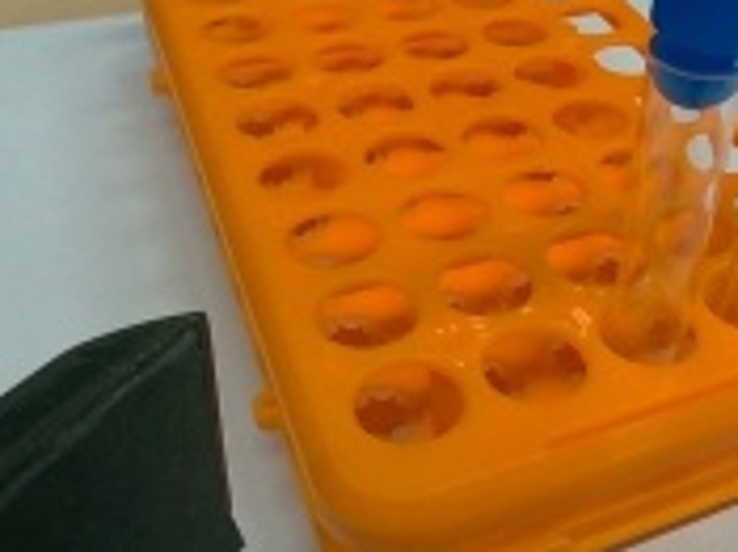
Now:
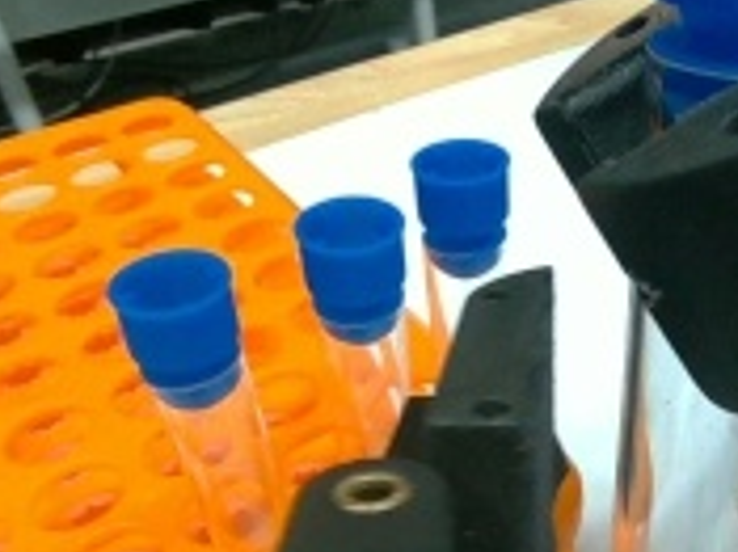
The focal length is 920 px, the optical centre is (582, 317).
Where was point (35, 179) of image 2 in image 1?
out of view
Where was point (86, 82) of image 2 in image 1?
out of view
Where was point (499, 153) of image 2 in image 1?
out of view
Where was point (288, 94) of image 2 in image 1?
out of view
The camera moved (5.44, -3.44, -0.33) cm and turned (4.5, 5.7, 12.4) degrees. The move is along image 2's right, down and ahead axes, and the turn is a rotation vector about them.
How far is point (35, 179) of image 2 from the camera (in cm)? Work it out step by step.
Same point in image 1: out of view, so can't triangulate
Depth by eye ≈ 28.8 cm
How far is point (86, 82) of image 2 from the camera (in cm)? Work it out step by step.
Same point in image 1: out of view, so can't triangulate
Depth by eye ≈ 186.7 cm
